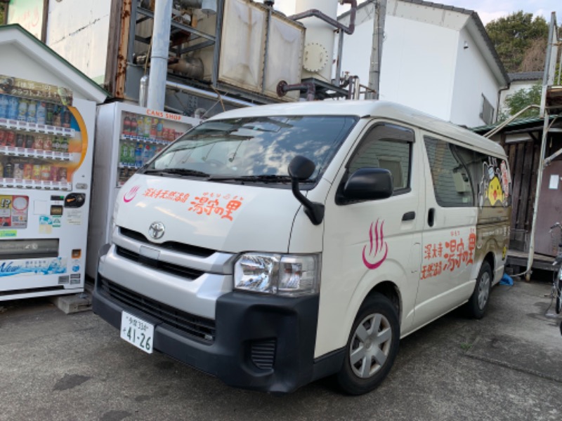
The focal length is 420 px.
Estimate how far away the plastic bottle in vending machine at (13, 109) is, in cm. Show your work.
Endpoints: (14, 96), (11, 119)
Physical size ≈ 22.3 cm
Size in pixels = √((14 - 11)² + (119 - 96)²) = 23 px
Distance = focal length · physical size / size in pixels = 420 · 22.3 / 23 = 407.2 cm
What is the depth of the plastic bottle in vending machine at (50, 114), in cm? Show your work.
Endpoints: (50, 103), (49, 124)
Physical size ≈ 21.8 cm
Size in pixels = √((50 - 49)² + (124 - 103)²) = 21 px
Distance = focal length · physical size / size in pixels = 420 · 21.8 / 21 = 436.0 cm
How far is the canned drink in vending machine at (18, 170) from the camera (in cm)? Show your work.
Endpoints: (18, 162), (17, 179)
Physical size ≈ 16.5 cm
Size in pixels = √((18 - 17)² + (179 - 162)²) = 17 px
Distance = focal length · physical size / size in pixels = 420 · 16.5 / 17 = 407.6 cm
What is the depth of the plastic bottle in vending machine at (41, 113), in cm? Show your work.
Endpoints: (42, 102), (40, 124)
Physical size ≈ 22.6 cm
Size in pixels = √((42 - 40)² + (124 - 102)²) = 22 px
Distance = focal length · physical size / size in pixels = 420 · 22.6 / 22 = 431.5 cm
